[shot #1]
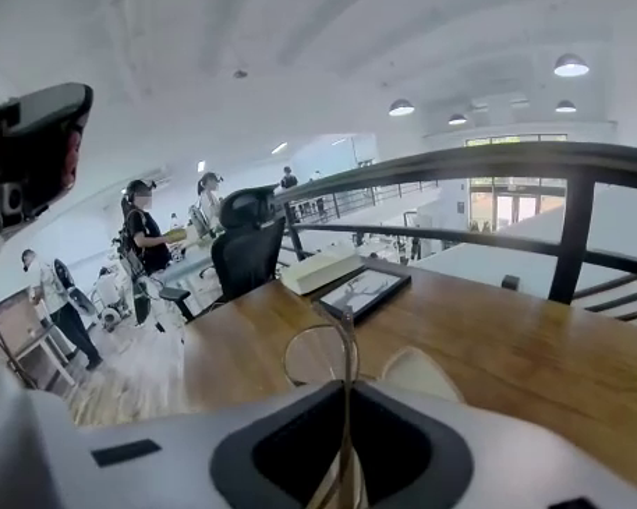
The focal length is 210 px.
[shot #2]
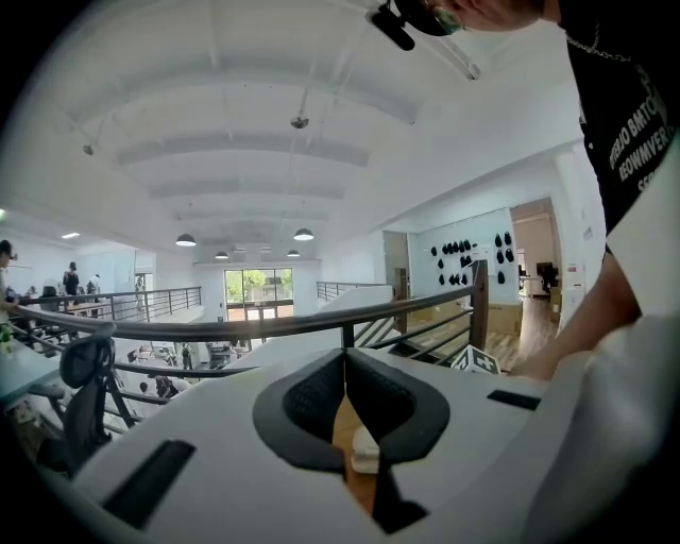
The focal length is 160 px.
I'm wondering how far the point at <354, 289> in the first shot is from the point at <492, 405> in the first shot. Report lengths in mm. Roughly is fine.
357
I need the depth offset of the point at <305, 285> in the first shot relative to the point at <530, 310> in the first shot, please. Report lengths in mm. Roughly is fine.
291
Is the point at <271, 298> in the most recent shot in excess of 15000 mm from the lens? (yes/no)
No.
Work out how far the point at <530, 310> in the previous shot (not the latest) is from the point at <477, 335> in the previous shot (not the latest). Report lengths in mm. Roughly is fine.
121
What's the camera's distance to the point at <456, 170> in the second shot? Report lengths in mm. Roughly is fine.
1514
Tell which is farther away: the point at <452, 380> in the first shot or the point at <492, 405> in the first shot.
point at <452, 380> in the first shot
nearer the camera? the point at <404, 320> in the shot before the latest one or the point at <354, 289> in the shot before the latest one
point at <404, 320> in the shot before the latest one
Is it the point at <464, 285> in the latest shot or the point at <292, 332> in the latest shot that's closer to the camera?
point at <292, 332> in the latest shot
